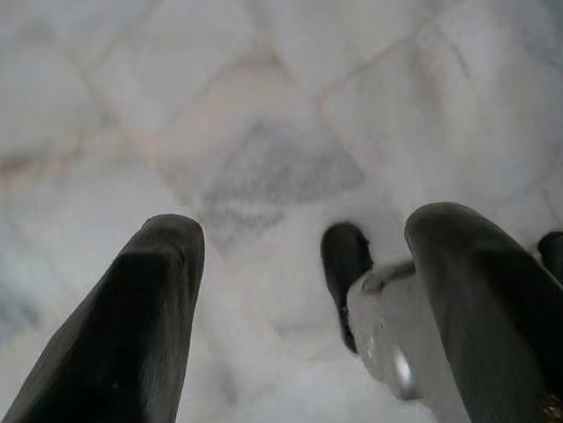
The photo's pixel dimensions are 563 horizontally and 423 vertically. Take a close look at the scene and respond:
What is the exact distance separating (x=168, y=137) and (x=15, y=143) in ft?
0.816

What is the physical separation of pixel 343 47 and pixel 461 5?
17.4 centimetres

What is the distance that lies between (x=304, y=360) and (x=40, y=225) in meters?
0.459

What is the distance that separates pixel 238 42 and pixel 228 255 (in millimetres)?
315

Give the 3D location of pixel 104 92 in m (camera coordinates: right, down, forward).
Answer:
(-0.270, -0.181, 0.667)

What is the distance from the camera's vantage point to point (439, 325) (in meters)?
0.090

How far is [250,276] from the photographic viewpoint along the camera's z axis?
66.0 centimetres

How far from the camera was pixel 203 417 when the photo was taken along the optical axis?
0.677 m

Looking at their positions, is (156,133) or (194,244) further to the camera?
(156,133)

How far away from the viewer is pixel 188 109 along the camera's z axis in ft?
2.151

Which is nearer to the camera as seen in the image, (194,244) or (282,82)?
(194,244)

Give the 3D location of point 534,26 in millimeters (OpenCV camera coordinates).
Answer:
(352, -258, 608)

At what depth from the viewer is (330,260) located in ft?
2.068

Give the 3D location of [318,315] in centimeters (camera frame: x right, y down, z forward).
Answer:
(5.4, 15.3, 65.3)

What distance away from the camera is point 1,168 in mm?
689

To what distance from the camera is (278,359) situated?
2.172 feet

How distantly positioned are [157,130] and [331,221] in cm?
29.3

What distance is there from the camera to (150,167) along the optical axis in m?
0.666

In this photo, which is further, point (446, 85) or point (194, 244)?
point (446, 85)

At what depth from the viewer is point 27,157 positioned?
684 millimetres

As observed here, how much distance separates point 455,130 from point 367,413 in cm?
43.3
